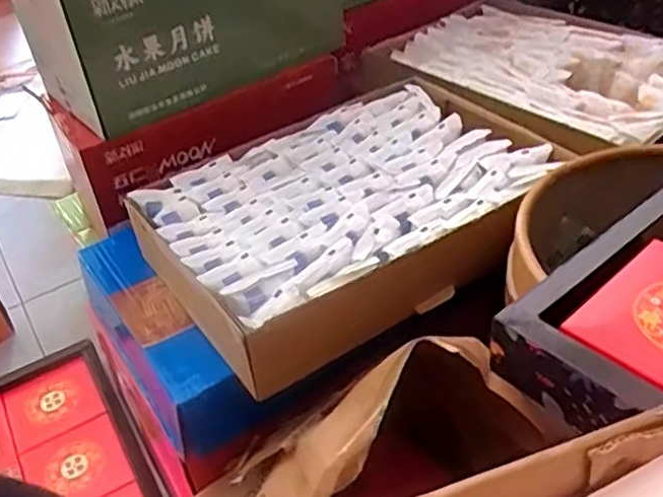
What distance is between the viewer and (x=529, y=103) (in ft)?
3.123

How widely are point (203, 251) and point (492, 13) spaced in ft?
2.505

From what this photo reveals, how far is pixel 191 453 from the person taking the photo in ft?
2.412

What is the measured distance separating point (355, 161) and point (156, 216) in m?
0.259

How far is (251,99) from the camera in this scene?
100.4cm

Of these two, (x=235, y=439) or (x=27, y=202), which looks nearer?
(x=235, y=439)

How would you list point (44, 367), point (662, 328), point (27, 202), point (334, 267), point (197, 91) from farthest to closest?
point (27, 202) > point (44, 367) > point (197, 91) > point (334, 267) > point (662, 328)

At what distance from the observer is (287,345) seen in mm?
657

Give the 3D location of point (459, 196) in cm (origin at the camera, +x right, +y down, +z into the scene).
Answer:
(14.4, -5.9, 77.3)

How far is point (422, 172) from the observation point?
829mm

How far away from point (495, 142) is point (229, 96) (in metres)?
0.383

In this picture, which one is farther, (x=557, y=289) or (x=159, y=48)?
(x=159, y=48)

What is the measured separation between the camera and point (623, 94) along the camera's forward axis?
1009 mm

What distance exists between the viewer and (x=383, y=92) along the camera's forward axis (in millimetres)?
1001

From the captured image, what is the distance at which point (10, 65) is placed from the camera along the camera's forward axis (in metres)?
2.612

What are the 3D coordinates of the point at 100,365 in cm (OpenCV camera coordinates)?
(-35.5, 18.0, 103.6)

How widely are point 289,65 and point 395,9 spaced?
0.903ft

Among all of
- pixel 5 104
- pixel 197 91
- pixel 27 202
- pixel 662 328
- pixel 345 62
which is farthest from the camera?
pixel 5 104

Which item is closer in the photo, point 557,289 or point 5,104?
point 557,289

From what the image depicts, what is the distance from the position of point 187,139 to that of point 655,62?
0.698 meters

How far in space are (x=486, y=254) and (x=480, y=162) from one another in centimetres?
13.8

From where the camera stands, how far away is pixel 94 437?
0.979 m

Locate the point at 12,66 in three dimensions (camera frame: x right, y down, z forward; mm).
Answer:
(-1237, -707, 2607)
